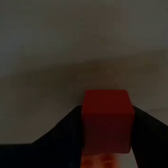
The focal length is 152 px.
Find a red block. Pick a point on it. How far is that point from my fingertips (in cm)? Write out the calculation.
Where the fingertips would meet: pixel (106, 111), depth ~ 11.0 cm
Red block: pixel (107, 121), depth ~ 8.7 cm
Forward = object depth - fingertip depth = 8.7 - 11.0 = -2.3 cm
Right of the fingertips ~ -0.1 cm
Down from the fingertips ~ 0.2 cm
Distance = sqrt(forward**2 + right**2 + down**2) = sqrt((-2.3)**2 + (-0.1)**2 + 0.2**2) = 2.3 cm
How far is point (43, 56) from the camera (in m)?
0.103
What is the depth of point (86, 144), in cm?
9.4
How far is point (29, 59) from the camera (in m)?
0.103
